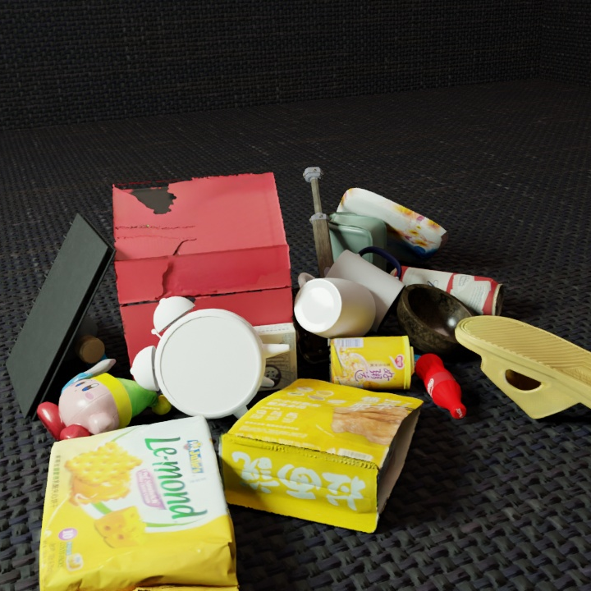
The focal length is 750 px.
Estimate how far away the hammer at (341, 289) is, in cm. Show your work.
Edges: (305, 170), (388, 310)
Physical size parallel to the image plane ≈ 24.9 cm
Size in pixels = √((388 − 305)² + (310 − 170)²) = 163 px
Depth = focal length × physical size ÷ size in pixels = 750 × 24.9 ÷ 163 = 114.6 cm
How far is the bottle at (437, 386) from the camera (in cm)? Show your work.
Edges: (421, 355), (462, 418)
Physical size parallel to the image plane ≈ 9.2 cm
Size in pixels = √((462 − 421)² + (418 − 355)²) = 75 px
Depth = focal length × physical size ÷ size in pixels = 750 × 9.2 ÷ 75 = 92.0 cm
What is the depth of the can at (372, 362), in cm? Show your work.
Edges: (330, 362), (415, 362)
Physical size parallel to the image plane ≈ 10.6 cm
Size in pixels = 415 − 330 = 85 px
Depth = focal length × physical size ÷ size in pixels = 750 × 10.6 ÷ 85 = 93.5 cm
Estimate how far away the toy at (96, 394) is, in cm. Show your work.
Edges: (48, 431), (162, 394)
Physical size parallel to the image plane ≈ 14.0 cm
Size in pixels = √((162 − 48)² + (431 − 394)²) = 120 px
Depth = focal length × physical size ÷ size in pixels = 750 × 14.0 ÷ 120 = 87.5 cm
